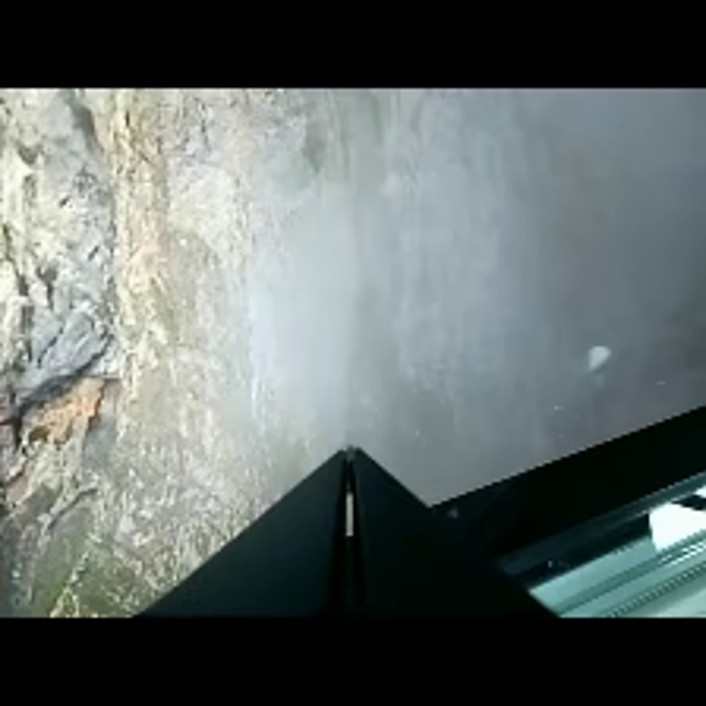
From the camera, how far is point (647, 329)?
44.0 centimetres.
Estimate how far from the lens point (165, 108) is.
31.7 centimetres.
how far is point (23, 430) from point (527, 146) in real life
28.1 centimetres.
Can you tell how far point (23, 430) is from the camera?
30.0 centimetres.
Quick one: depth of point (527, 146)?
39.4 centimetres.
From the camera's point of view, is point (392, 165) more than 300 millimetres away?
Yes.
